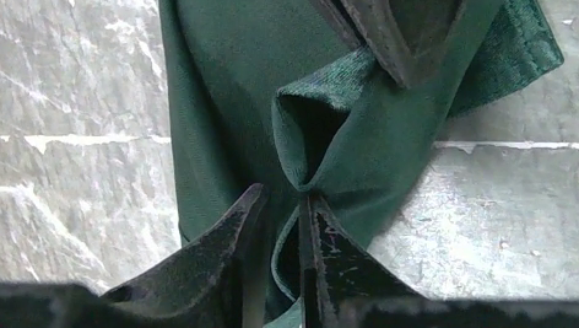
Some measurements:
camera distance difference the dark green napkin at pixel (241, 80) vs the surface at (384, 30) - 92 mm
